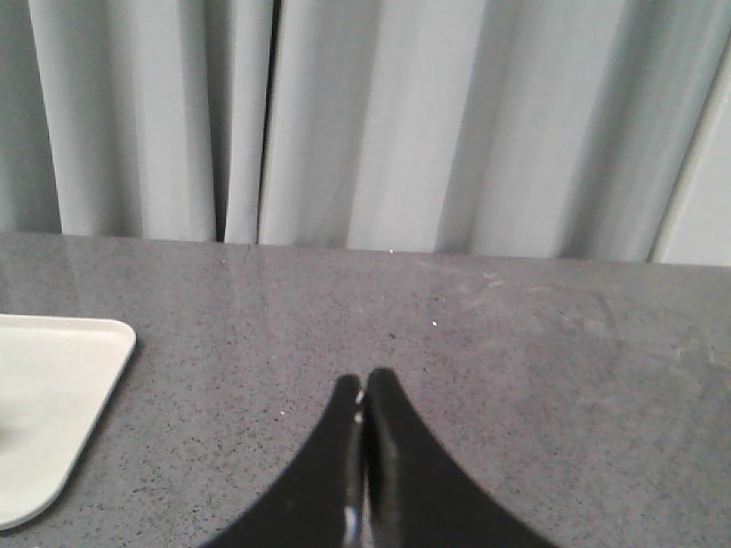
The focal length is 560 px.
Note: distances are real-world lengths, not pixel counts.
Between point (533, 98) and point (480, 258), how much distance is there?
21.3 centimetres

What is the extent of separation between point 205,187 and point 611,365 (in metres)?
0.510

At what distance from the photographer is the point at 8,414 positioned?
1.443 ft

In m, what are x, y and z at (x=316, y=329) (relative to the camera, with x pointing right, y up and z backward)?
(-0.055, -0.070, -0.580)

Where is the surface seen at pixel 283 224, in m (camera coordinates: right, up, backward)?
(-0.112, 0.049, -0.729)

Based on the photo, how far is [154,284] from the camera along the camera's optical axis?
0.628m

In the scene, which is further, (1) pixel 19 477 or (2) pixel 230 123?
(2) pixel 230 123

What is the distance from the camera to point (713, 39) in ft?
2.106

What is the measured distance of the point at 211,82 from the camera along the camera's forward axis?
657mm

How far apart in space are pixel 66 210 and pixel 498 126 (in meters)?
0.557

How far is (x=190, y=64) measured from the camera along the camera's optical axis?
2.057ft

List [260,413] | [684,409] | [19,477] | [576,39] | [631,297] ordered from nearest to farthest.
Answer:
[19,477] < [260,413] < [684,409] < [576,39] < [631,297]

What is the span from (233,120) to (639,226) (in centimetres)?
54.5

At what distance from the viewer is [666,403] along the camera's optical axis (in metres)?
0.519

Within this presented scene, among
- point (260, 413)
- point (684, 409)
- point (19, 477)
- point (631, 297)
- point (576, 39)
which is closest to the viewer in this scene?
point (19, 477)

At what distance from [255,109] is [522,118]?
329 mm

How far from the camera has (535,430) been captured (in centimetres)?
47.5

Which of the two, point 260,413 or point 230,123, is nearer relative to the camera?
point 260,413

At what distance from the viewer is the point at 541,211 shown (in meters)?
0.750

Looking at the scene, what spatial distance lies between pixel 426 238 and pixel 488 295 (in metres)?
0.128

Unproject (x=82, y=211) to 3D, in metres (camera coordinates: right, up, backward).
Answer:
(-0.361, 0.064, -0.710)

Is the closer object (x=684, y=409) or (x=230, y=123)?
(x=684, y=409)

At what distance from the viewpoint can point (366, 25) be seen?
0.644m
